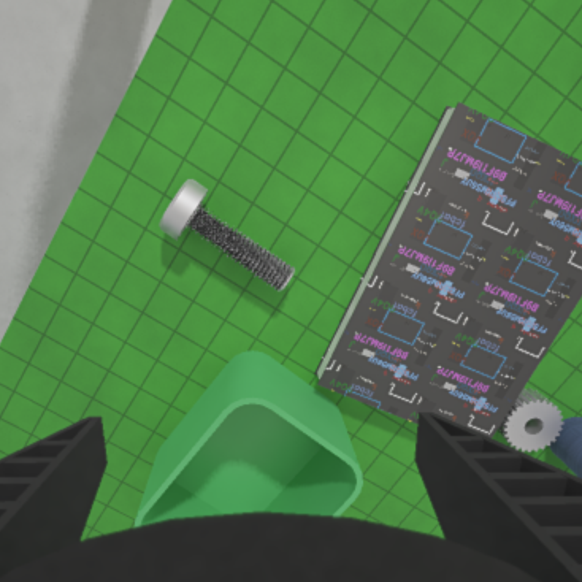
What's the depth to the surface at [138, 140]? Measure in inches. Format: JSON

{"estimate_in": 13.9}

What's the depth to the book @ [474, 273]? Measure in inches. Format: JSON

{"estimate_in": 14.5}

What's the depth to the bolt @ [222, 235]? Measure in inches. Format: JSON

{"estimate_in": 13.5}

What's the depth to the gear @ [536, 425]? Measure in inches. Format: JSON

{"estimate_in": 15.9}

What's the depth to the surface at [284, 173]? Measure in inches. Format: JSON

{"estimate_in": 14.4}

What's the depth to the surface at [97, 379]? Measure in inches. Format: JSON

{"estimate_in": 15.3}

